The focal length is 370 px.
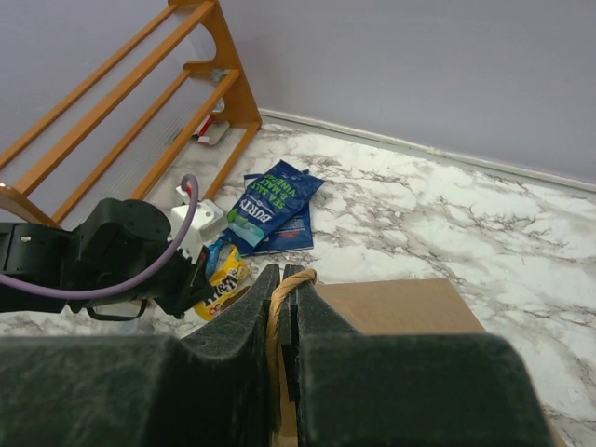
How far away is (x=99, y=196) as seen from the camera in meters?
0.63

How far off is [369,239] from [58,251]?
44.0cm

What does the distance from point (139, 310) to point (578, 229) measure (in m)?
0.63

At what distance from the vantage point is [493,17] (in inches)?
19.52

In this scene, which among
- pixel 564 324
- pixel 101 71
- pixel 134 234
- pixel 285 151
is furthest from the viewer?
pixel 285 151

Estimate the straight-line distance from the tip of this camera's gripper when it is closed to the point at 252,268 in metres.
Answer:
0.49

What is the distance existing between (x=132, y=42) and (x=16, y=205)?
13.51 inches

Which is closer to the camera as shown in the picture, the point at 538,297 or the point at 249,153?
the point at 538,297

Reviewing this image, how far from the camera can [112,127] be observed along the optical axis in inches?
31.81

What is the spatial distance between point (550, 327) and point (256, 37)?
73.2cm

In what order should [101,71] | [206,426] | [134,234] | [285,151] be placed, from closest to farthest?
[206,426]
[134,234]
[101,71]
[285,151]

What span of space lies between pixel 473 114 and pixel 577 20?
188 mm

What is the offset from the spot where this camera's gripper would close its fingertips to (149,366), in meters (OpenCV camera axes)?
(-0.006, -0.006, -0.117)

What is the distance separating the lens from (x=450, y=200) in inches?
24.71

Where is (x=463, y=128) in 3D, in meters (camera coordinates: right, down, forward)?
(0.292, -0.173, 0.650)

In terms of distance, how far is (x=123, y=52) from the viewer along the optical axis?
59.6cm

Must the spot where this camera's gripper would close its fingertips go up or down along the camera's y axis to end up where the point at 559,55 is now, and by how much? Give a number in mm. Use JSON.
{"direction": "up", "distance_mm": 247}

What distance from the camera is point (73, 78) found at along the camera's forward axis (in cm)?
71.1

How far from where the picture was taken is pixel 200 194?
30.68 inches

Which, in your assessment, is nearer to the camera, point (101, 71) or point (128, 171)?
point (101, 71)

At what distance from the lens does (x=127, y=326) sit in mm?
573

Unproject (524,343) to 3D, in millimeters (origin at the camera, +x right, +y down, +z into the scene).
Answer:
(289, 152, 466)

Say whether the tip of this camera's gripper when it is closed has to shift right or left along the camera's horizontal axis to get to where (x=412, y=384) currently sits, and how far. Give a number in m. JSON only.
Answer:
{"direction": "right", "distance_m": 0.016}

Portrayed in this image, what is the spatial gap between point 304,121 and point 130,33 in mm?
413

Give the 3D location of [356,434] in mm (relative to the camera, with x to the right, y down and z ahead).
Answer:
(4, 17, 29)

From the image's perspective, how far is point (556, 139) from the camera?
571 millimetres
